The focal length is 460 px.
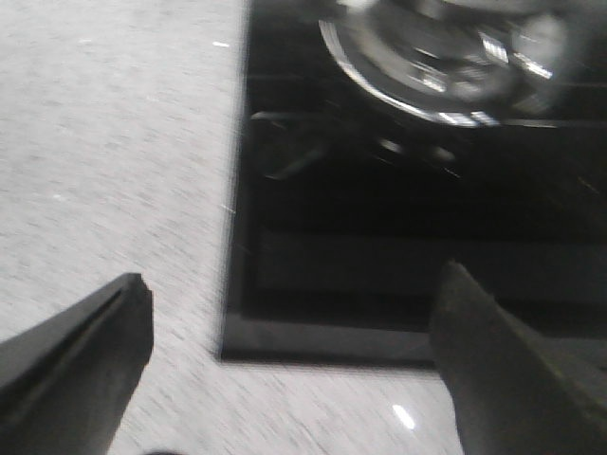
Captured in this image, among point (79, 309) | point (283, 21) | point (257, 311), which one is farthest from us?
point (283, 21)

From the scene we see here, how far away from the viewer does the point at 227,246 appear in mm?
276

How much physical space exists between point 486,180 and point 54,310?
0.27 m

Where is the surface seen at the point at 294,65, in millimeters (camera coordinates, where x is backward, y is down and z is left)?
(-331, -100, 7)

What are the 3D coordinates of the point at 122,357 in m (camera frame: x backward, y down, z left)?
(-0.092, 0.030, 0.036)

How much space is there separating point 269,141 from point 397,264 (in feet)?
0.37

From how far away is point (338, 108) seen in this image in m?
0.32

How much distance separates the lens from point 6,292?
26.9cm

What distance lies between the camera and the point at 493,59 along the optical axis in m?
0.30

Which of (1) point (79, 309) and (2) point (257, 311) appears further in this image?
(2) point (257, 311)

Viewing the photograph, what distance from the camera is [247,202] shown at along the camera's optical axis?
287 mm

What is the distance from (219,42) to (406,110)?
14.6 centimetres

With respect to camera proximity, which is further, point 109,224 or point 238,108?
point 238,108

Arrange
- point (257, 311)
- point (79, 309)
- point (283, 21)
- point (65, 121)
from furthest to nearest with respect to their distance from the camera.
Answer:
point (283, 21)
point (65, 121)
point (257, 311)
point (79, 309)

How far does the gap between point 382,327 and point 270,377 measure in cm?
6.6

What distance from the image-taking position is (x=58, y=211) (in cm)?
28.9

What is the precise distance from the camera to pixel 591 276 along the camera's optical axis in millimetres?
266

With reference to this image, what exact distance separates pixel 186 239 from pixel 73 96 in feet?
0.45

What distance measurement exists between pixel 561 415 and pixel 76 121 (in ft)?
1.07

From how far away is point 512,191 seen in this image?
288 millimetres

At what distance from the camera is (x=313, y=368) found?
24.9cm

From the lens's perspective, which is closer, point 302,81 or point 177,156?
point 177,156

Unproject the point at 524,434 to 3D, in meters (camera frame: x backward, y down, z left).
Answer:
(-0.075, 0.037, -0.035)
